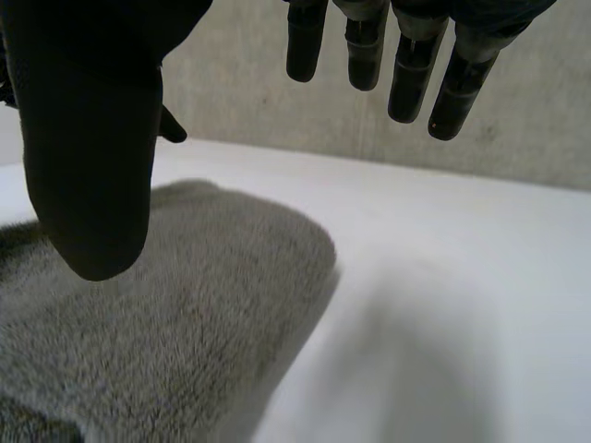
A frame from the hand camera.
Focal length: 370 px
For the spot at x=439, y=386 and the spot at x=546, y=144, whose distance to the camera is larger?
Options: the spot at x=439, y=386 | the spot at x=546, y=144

the spot at x=546, y=144

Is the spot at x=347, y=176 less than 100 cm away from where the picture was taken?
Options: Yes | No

Yes

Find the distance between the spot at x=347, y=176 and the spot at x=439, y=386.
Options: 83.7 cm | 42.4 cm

42.4 cm

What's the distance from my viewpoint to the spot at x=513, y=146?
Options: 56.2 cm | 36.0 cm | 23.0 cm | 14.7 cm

56.2 cm

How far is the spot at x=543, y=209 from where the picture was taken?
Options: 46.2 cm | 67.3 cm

46.2 cm

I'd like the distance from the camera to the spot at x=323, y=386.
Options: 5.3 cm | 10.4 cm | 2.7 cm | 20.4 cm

20.4 cm

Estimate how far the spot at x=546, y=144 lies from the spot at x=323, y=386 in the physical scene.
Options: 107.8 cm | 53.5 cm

53.5 cm

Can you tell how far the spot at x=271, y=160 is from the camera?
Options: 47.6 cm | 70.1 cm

70.1 cm

